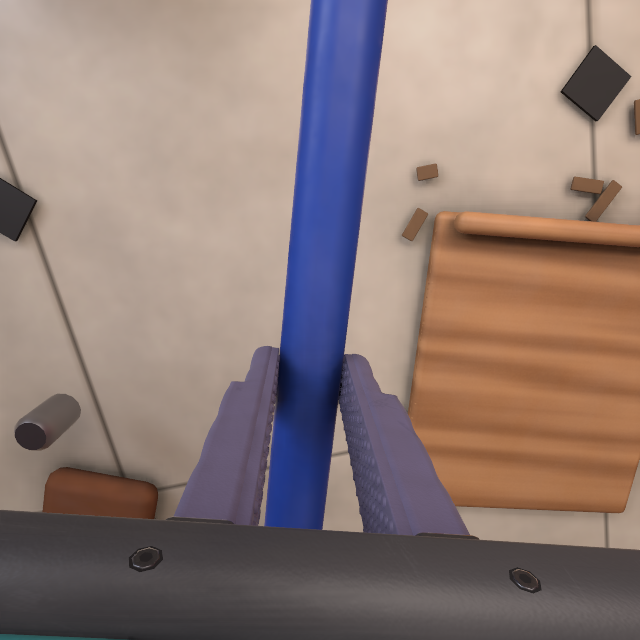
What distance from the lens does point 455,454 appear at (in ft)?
1.717

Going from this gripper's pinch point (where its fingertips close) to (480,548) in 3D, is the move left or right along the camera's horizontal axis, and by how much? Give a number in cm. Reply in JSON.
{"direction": "right", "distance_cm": 3.2}

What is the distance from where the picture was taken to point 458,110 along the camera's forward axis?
17.48 inches

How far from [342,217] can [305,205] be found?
0.016m

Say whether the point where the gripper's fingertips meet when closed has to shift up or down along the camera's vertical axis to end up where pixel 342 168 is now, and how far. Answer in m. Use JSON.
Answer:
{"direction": "up", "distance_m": 0.086}

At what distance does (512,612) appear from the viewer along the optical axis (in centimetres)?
6.2

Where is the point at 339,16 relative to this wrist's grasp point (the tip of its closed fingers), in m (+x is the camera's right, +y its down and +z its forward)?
(0.012, -0.138, -0.047)

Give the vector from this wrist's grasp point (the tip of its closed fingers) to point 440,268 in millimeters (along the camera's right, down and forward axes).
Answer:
(135, -81, 259)

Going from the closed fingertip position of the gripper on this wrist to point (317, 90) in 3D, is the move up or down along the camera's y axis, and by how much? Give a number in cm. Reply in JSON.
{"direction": "up", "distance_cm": 11.4}

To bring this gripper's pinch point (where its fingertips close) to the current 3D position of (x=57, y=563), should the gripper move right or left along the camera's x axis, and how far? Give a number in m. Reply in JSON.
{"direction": "left", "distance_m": 0.032}

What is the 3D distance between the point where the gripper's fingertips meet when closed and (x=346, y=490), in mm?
396

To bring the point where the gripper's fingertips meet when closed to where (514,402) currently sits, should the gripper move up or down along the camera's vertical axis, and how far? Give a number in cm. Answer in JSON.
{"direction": "down", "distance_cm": 7.2}

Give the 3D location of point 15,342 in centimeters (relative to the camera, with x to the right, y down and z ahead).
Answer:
(-34.4, 2.5, 48.7)

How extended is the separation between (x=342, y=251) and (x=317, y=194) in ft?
0.082

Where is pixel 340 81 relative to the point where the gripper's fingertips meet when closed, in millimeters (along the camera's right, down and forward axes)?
(13, -117, -42)

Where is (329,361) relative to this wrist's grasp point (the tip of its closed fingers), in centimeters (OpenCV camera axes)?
(0.9, -0.7, -1.6)

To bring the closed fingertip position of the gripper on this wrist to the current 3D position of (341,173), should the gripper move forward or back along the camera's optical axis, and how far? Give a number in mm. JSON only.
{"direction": "back", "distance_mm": 35}

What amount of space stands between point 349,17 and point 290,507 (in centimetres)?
20.8

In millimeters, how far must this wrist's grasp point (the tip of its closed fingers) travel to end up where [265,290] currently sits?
288

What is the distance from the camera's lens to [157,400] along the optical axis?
20.12 inches
